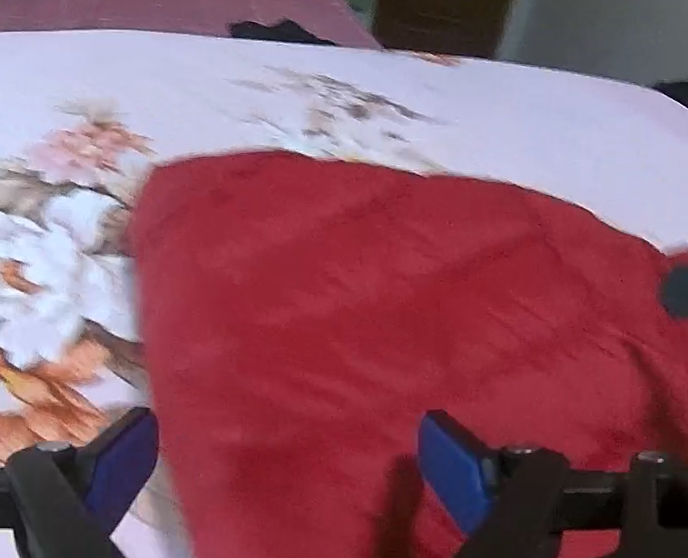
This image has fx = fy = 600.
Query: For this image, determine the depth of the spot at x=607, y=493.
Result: 4 inches.
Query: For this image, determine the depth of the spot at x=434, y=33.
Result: 122 inches.
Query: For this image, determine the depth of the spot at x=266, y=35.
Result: 46 inches.
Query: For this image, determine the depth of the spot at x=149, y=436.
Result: 5 inches.
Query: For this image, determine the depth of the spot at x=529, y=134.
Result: 23 inches.
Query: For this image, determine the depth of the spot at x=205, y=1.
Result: 63 inches.
